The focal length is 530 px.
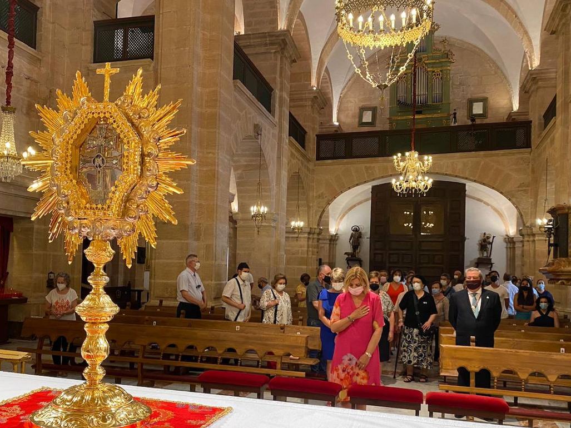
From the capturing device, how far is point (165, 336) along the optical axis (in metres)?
6.17

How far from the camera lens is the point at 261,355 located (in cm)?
585

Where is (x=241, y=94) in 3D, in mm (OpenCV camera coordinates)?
(-1024, -2741, 12078)

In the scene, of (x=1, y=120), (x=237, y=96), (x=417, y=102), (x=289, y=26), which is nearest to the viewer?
(x=1, y=120)

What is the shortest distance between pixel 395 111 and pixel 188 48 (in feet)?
49.3

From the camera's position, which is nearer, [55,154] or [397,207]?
[55,154]

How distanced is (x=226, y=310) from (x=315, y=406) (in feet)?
17.4

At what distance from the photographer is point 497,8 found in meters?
17.8

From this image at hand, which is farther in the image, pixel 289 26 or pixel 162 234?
pixel 289 26

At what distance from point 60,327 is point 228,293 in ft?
7.43

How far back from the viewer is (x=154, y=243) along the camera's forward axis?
251 cm

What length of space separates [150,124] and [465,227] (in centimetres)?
2275

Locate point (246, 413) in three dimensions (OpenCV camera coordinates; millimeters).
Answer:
(-204, 1047, 2753)

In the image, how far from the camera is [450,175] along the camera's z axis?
19341 millimetres

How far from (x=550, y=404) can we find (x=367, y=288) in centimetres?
387

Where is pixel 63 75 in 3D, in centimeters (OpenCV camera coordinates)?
(-457, -286, 1074)

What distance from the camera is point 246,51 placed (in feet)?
51.0

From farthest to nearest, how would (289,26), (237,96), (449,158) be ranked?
(449,158) > (289,26) > (237,96)

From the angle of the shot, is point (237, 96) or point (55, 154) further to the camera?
point (237, 96)

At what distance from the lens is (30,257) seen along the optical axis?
33.1 ft

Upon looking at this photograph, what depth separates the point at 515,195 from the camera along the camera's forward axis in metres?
18.5

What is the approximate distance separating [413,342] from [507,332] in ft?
4.29

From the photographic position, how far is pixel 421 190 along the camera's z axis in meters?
15.2
